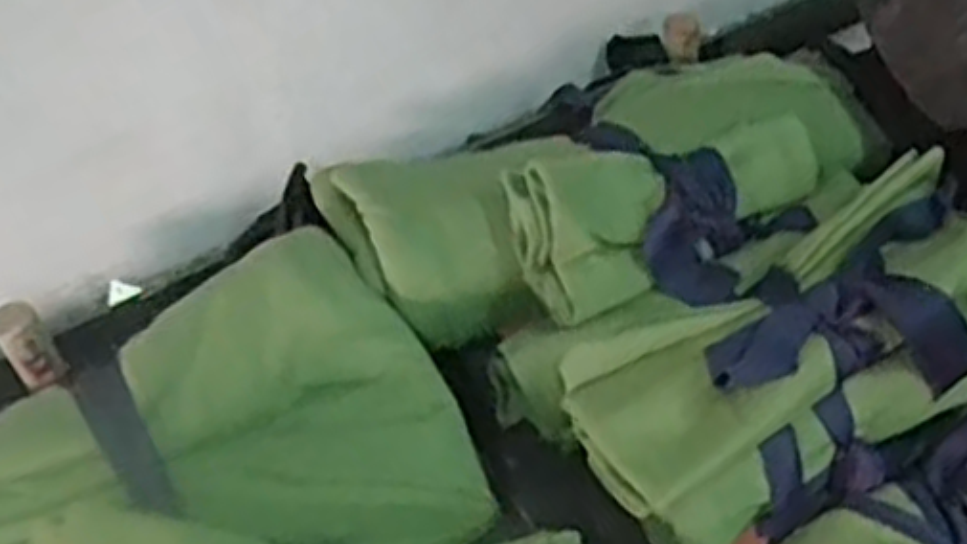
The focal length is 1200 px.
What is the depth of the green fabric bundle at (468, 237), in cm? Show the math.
Edges: (359, 272), (862, 113)
Real size: about 31.3 cm
Size in the image = sqrt((862 - 359)^2 + (272 - 113)^2) = 528 px
Distance = focal length * real size / size in the image = 1200 * 31.3 / 528 = 71.1 cm
